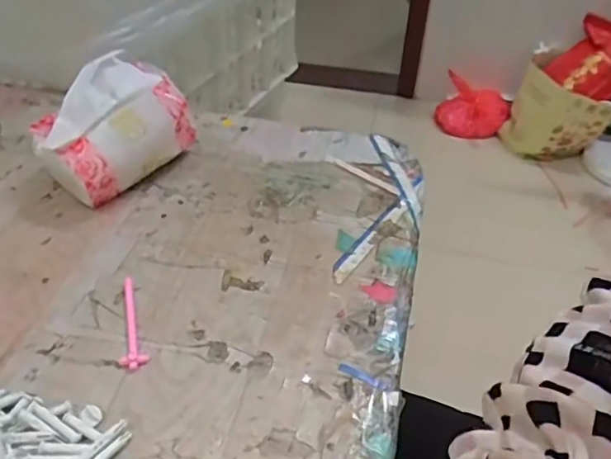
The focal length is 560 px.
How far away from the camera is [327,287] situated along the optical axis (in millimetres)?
467

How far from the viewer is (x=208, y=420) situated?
14.96 inches

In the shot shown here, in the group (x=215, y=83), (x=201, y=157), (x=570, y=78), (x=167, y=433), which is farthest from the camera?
(x=570, y=78)

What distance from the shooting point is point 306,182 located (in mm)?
567

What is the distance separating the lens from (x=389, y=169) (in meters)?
0.587

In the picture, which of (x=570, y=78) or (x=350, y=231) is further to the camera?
(x=570, y=78)

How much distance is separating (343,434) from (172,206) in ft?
0.916

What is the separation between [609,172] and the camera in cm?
189.8

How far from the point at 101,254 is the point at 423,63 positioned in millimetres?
1827

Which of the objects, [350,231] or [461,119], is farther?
[461,119]

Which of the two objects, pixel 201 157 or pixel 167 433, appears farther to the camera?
pixel 201 157

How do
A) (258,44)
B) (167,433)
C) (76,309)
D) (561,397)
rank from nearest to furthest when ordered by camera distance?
1. (561,397)
2. (167,433)
3. (76,309)
4. (258,44)

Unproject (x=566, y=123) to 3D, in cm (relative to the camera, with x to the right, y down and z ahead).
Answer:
(88.3, -36.0, 189.3)

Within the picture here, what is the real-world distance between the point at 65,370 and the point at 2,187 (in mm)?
254

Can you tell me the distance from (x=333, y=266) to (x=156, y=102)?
23.4 centimetres

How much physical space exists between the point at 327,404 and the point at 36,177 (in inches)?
15.54

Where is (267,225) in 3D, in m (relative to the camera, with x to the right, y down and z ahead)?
(-0.035, -0.003, 0.522)

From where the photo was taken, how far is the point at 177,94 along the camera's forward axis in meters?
0.549

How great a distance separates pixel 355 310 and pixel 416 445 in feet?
0.537

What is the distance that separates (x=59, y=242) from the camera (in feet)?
1.662

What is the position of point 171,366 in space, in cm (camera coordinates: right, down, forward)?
(-9.9, 10.1, 41.1)

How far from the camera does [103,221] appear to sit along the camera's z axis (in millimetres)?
528

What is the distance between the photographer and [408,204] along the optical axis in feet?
1.803
